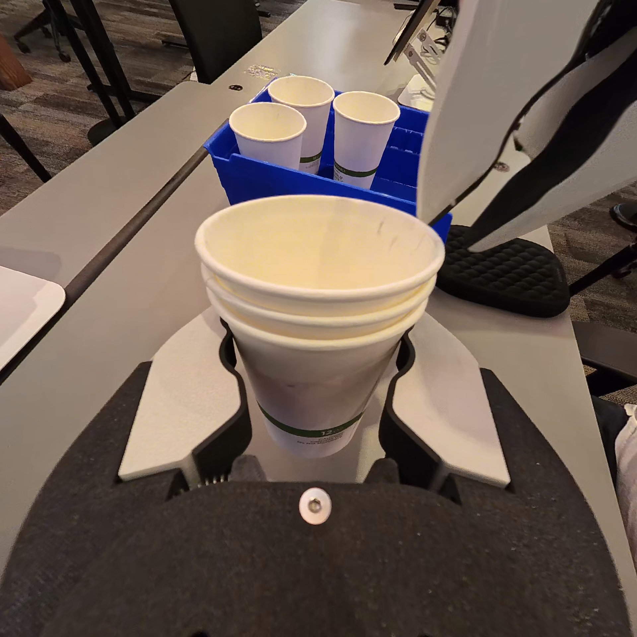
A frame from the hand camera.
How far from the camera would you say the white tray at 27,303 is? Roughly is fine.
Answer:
292 mm
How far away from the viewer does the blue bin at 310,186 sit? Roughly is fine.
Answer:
294 mm
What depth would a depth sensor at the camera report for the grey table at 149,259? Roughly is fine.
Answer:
340 mm
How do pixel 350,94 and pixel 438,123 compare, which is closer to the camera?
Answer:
pixel 438,123
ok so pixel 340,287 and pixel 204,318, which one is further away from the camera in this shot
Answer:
pixel 340,287
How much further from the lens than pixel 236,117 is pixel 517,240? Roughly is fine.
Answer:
64 mm
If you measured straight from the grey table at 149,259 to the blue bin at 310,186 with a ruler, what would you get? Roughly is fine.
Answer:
222 mm
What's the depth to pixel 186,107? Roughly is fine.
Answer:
540 mm
